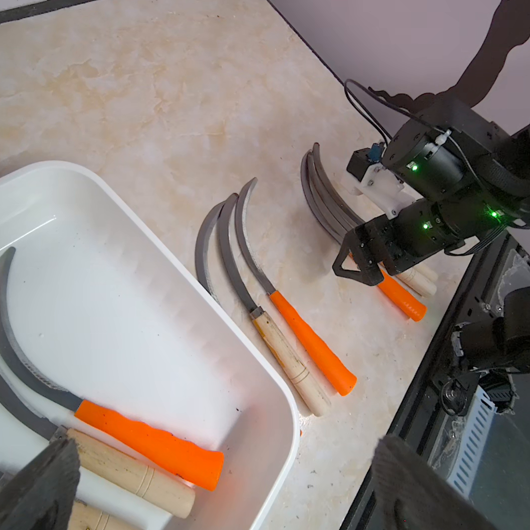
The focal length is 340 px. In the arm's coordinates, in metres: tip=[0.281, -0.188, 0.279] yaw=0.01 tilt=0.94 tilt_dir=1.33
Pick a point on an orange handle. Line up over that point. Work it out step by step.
Orange handle: pixel (176, 455)
Where the gripper would land: (134, 439)
Error right in the picture ≈ 0.040 m
Error up in the picture ≈ -0.012 m
Picture right, in the arm's axes = (cos(yaw), sin(yaw)) = (cos(0.01), sin(0.01)) = (1.000, 0.010)
Picture up, in the arm's axes = (-sin(yaw), cos(yaw)) = (-0.010, 1.000)
Move = error right × picture right + error up × picture up = 0.040 × (1.000, 0.010) + (-0.012) × (-0.010, 1.000) = (0.040, -0.012) m
New position = tip + move = (0.281, -0.188) + (0.040, -0.012) = (0.321, -0.200) m
Distance to move = √(0.040² + (-0.012)²) = 0.042 m
Lined up already (within 0.02 m)? 0.042 ≥ 0.02, so no
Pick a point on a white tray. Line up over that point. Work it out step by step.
White tray: pixel (103, 294)
Where the gripper would land: (134, 439)
Error right in the picture ≈ -0.045 m
Error up in the picture ≈ 0.131 m
Picture right, in the arm's axes = (cos(yaw), sin(yaw)) = (cos(0.01), sin(0.01)) = (1.000, 0.010)
Picture up, in the arm's axes = (-sin(yaw), cos(yaw)) = (-0.010, 1.000)
Move = error right × picture right + error up × picture up = -0.045 × (1.000, 0.010) + 0.131 × (-0.010, 1.000) = (-0.046, 0.131) m
New position = tip + move = (0.281, -0.188) + (-0.046, 0.131) = (0.235, -0.057) m
Distance to move = √((-0.046)² + 0.131²) = 0.139 m
Lined up already (within 0.02 m)? 0.139 ≥ 0.02, so no
